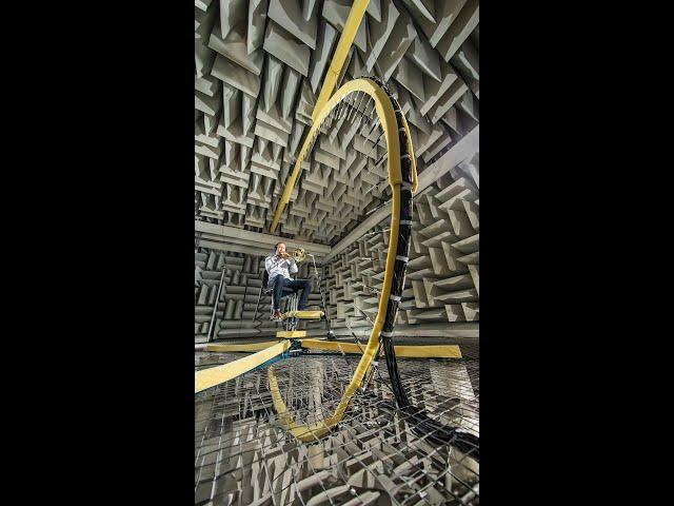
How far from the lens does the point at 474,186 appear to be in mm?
2826

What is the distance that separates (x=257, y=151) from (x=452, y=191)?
8.20 ft

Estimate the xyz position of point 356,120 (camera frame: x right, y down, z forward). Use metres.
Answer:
(0.21, -1.41, 2.78)

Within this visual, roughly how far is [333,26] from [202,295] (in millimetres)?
4697

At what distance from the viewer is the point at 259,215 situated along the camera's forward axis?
16.2 ft

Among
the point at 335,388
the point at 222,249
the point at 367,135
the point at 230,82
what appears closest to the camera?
the point at 335,388

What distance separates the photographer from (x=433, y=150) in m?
3.00

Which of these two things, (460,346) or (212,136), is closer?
(460,346)

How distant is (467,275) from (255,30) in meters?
3.04

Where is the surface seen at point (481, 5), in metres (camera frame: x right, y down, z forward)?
(0.23, -0.39, 0.41)

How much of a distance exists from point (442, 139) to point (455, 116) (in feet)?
0.90

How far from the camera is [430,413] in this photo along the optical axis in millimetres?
1060

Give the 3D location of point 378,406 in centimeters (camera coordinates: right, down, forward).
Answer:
(19, 70, 119)

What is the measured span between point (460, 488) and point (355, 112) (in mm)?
2747

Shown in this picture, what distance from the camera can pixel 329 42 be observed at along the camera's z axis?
2.16m

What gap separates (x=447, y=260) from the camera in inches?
122

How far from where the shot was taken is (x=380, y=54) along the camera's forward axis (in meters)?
2.23

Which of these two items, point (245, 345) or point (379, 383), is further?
point (245, 345)

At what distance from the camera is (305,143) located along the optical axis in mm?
3104

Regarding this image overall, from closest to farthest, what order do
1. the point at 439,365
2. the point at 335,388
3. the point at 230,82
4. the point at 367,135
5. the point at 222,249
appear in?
1. the point at 335,388
2. the point at 439,365
3. the point at 230,82
4. the point at 367,135
5. the point at 222,249

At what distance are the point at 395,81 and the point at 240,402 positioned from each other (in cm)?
288

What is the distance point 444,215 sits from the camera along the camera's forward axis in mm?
3160
